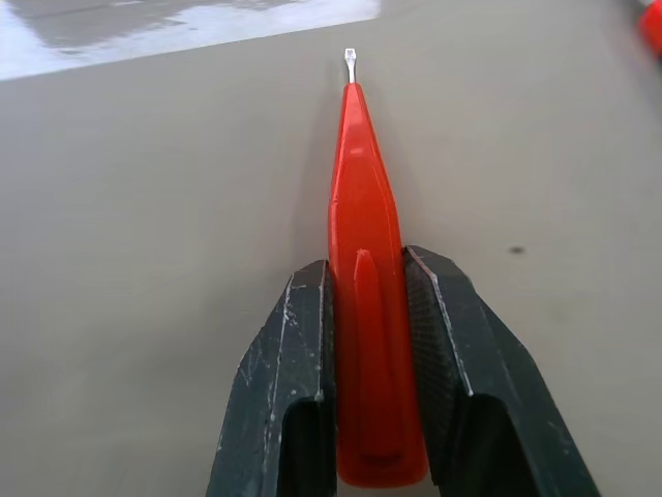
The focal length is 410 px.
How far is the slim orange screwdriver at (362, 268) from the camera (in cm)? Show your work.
Physical size: about 1.6 cm
Endpoints: (331, 273), (402, 264)
Size in the image = sqrt((402 - 331)^2 + (273 - 264)^2) = 72 px
Distance from the camera = focal length * physical size / size in the image = 410 * 1.6 / 72 = 9.1 cm
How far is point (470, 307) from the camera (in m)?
0.068
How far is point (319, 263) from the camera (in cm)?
9.3
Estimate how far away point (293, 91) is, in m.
0.125
